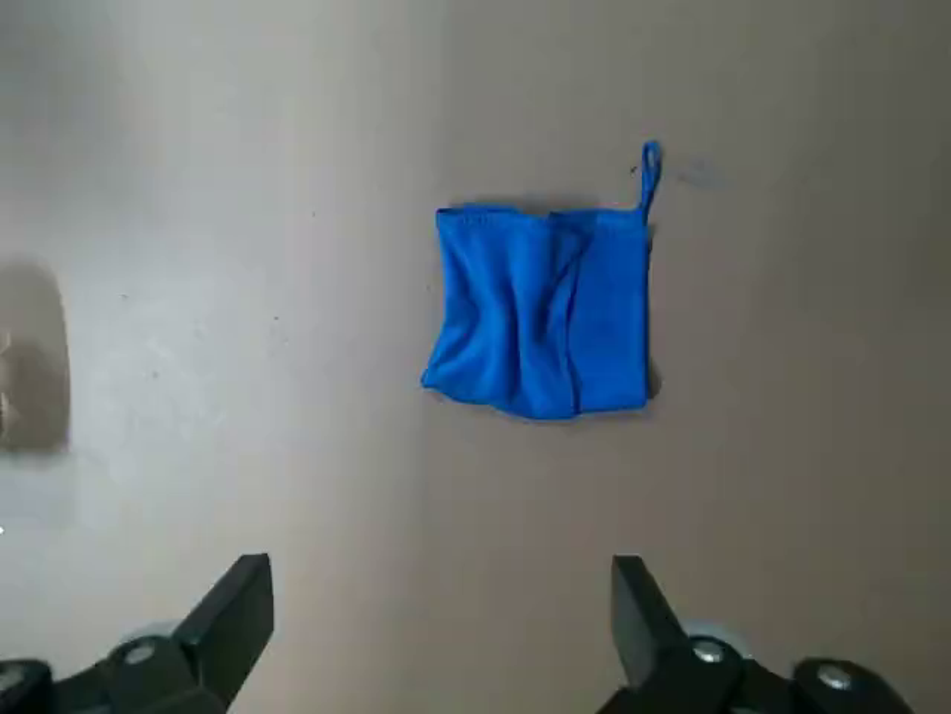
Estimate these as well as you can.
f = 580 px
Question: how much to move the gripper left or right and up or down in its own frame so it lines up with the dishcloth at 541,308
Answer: 5.2 cm to the right, 6.1 cm up.

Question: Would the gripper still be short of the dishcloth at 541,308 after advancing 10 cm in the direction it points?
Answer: Yes.

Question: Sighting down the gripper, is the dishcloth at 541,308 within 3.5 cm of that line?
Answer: No.

